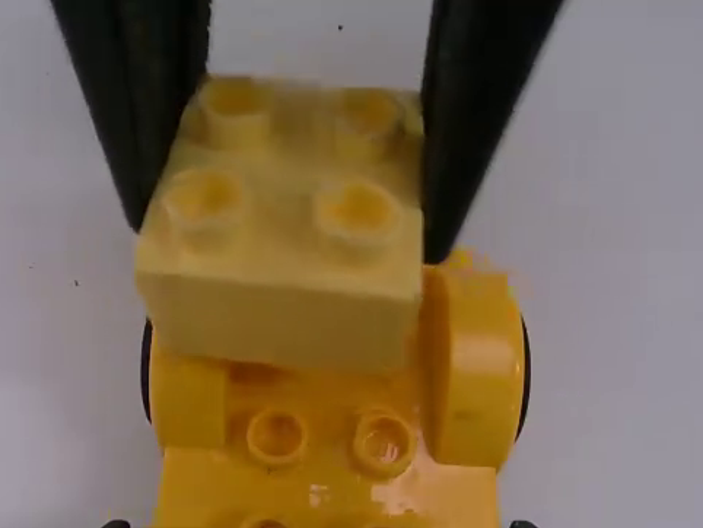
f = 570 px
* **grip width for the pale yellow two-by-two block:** 1.3 inches
